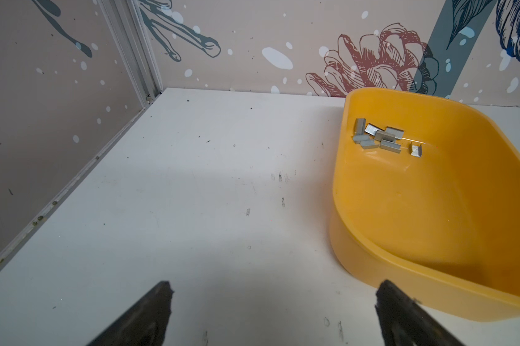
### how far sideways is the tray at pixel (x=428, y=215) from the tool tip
For the tray at pixel (x=428, y=215): 17.2cm right.

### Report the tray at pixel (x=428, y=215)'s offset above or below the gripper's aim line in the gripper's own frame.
You'd move 5.5cm down.

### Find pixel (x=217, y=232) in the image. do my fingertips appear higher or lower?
In the image, the fingertips appear lower than pixel (x=217, y=232).

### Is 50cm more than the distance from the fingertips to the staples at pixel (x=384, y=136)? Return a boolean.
True

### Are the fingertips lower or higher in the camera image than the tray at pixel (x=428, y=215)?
In the camera image, the fingertips appear lower than the tray at pixel (x=428, y=215).

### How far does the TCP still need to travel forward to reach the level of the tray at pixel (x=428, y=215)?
The tray at pixel (x=428, y=215) is 12.0cm ahead.

